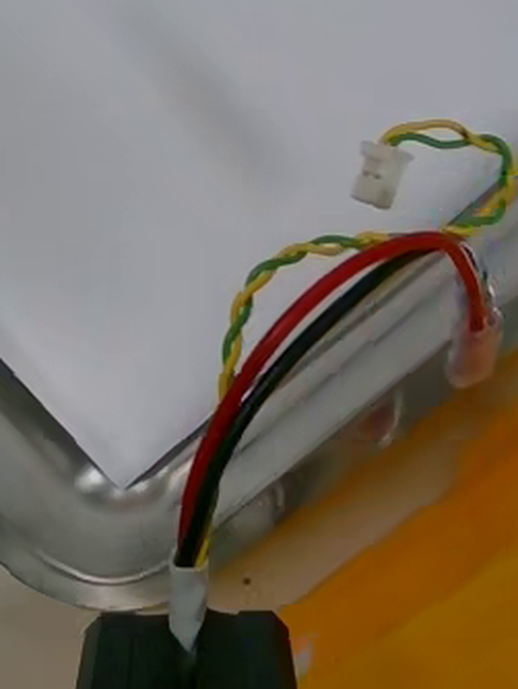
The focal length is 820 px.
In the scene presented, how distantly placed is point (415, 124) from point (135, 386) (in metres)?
0.102

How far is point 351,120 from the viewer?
197 millimetres

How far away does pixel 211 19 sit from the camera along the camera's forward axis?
0.191 metres

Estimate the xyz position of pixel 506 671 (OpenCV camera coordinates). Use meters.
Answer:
(0.069, 0.092, 0.249)

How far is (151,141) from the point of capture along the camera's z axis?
202 mm

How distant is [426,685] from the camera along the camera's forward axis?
17.3cm

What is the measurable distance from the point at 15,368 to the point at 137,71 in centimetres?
9.1

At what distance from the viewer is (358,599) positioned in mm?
215

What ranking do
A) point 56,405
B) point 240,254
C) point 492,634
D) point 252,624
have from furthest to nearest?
point 56,405 → point 240,254 → point 492,634 → point 252,624

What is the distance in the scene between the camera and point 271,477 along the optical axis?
203 mm

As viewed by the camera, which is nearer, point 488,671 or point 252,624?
point 252,624

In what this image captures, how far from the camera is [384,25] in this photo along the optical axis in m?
0.188

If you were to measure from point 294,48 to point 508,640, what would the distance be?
135 mm

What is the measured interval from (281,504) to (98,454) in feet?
0.198

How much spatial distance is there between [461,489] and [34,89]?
0.507ft

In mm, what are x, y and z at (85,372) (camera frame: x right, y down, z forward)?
(-48, 8, 227)

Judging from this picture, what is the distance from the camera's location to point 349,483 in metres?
0.234

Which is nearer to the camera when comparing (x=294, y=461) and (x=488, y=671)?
(x=294, y=461)

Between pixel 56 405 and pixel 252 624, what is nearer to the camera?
pixel 252 624

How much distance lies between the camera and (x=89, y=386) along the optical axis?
0.229 metres

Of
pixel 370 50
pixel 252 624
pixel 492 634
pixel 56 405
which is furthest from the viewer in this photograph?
pixel 56 405

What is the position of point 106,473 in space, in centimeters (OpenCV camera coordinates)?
(-4.4, 3.7, 23.7)

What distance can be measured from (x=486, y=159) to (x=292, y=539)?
11.8 centimetres
